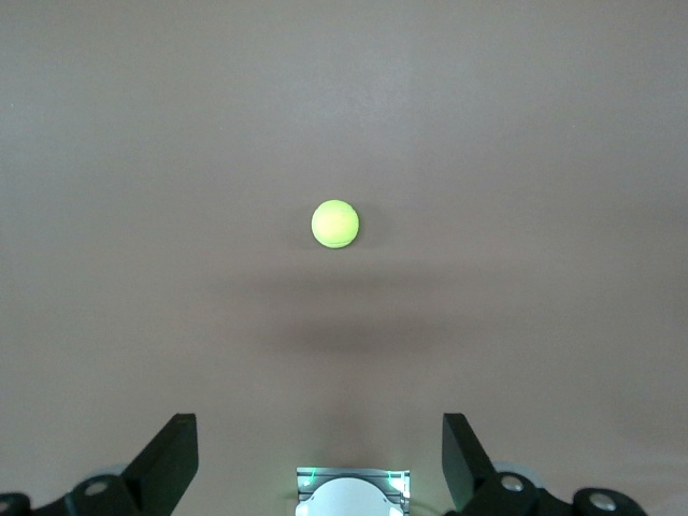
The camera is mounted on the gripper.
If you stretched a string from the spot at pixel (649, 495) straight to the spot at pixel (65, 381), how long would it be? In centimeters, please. ~98.8 centimeters
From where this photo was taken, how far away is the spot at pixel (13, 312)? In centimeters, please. ~66.2 centimeters
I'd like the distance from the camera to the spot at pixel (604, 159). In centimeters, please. ~56.8 centimeters
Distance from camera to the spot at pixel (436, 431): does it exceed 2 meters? no
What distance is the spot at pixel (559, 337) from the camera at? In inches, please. ~24.8 inches
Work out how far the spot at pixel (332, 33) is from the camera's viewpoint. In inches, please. ~21.6 inches
